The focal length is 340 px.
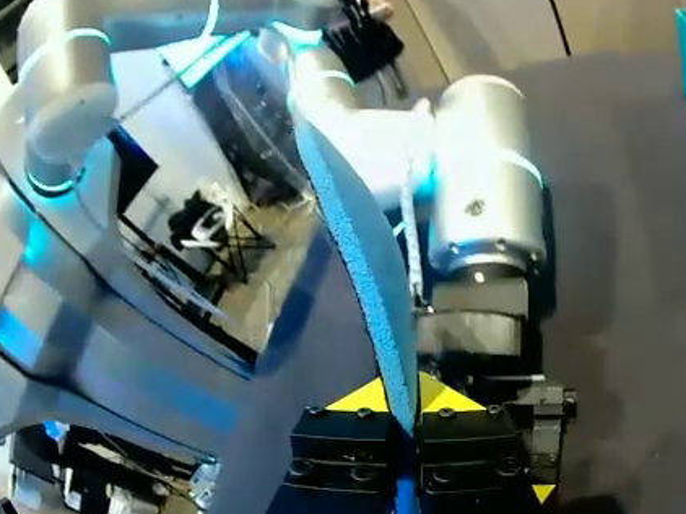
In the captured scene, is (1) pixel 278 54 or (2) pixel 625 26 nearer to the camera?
(1) pixel 278 54

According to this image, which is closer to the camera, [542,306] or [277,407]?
[542,306]

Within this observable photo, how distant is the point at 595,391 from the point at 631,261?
135 millimetres

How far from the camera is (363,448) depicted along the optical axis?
0.253 feet

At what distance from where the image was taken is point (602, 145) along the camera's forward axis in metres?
0.337

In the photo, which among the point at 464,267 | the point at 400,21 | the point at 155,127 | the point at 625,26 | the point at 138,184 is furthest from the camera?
the point at 155,127

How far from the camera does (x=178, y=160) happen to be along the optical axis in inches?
106.72

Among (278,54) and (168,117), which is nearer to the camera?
(278,54)

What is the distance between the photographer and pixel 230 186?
10.051ft

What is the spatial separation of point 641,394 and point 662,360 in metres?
0.035

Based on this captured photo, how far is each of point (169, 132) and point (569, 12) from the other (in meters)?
2.974

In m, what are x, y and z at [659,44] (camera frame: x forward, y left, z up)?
(0.780, -1.322, 0.955)

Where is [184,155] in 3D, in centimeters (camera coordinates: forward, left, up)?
(274.5, 145.2, 87.6)

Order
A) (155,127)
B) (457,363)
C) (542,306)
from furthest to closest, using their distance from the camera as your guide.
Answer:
(155,127) → (542,306) → (457,363)

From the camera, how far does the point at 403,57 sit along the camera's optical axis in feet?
5.284

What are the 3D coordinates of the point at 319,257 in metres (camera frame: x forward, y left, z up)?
(0.546, 0.038, -0.001)

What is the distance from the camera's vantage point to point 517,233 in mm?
217

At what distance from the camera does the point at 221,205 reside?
227.2cm

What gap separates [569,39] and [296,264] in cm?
188.1

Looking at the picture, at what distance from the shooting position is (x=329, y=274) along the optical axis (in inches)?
19.93

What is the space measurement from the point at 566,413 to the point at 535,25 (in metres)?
1.488

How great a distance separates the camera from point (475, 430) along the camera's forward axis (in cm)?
7.5

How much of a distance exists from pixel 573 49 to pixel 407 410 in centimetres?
157.9
